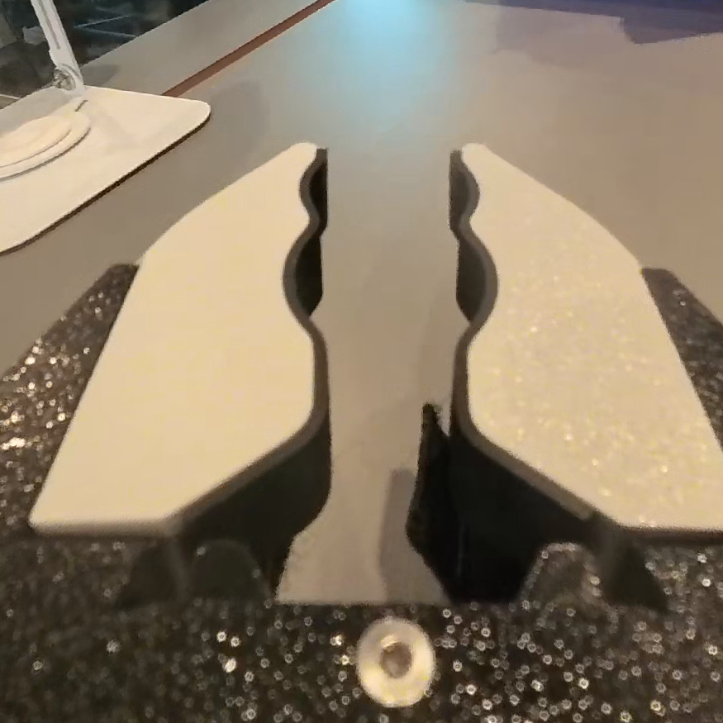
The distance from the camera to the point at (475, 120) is 12.9 inches.
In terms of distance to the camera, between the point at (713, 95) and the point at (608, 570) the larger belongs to the point at (713, 95).
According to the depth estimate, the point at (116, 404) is 3.1 inches from the camera.
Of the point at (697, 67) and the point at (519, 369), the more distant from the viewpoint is the point at (697, 67).
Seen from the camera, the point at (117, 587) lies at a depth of 2.6 inches.
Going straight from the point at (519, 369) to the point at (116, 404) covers 1.8 inches.
